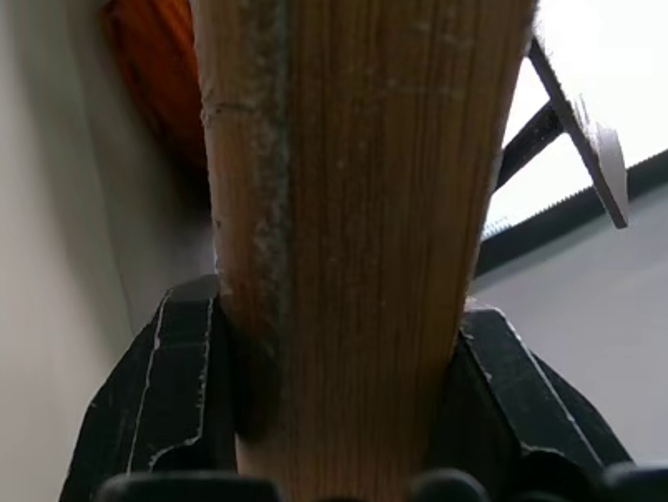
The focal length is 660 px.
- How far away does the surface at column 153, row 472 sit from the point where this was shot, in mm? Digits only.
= 59
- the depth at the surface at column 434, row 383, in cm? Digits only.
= 8.5
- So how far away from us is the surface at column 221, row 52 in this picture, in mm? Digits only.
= 69
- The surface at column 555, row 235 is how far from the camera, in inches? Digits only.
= 36.7
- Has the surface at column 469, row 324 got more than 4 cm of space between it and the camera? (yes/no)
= yes
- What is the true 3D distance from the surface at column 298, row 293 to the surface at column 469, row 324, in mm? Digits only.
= 26
